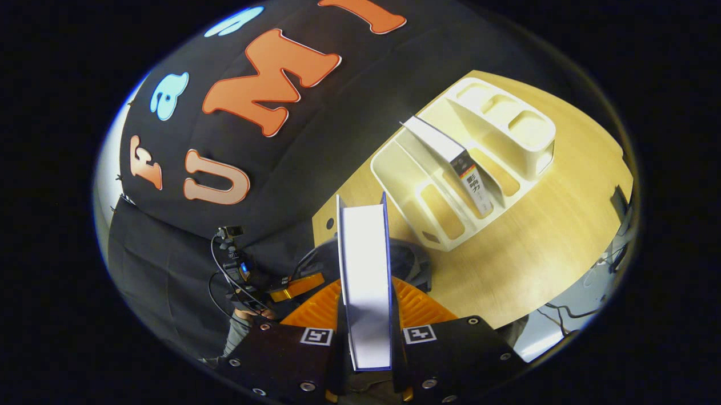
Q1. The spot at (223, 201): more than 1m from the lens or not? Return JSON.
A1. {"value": false}

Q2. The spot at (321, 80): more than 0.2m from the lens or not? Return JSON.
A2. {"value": true}

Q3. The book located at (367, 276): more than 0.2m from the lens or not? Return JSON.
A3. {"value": false}

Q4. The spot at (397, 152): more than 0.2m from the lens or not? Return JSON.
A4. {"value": true}

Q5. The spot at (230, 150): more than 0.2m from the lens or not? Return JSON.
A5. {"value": true}

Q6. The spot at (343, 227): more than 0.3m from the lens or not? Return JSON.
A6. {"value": false}

